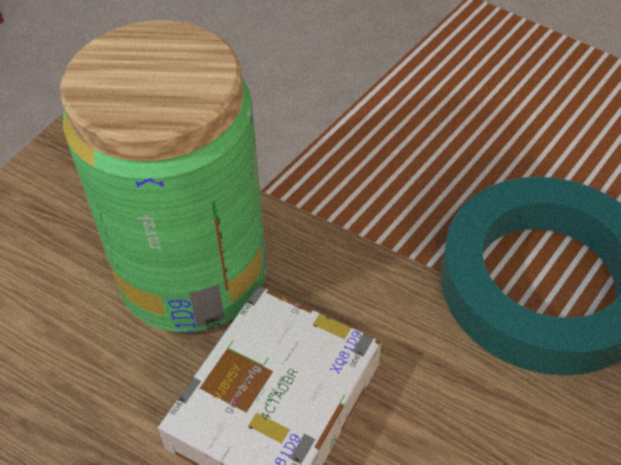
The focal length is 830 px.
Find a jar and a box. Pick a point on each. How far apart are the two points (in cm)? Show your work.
Jar: pixel (169, 170), depth ≈ 34.0 cm
Box: pixel (272, 387), depth ≈ 39.3 cm
Gap across the image ≈ 10.7 cm
Depth gap = 39.3 - 34.0 = 5.3 cm
Distance = sqrt(gap across the image^2 + depth gap^2) = sqrt(10.7^2 + 5.3^2) = 11.9 cm
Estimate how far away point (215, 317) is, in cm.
43.0
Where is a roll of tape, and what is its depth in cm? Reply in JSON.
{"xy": [507, 319], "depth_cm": 41.6}
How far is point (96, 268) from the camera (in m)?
0.468
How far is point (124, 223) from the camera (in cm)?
36.7
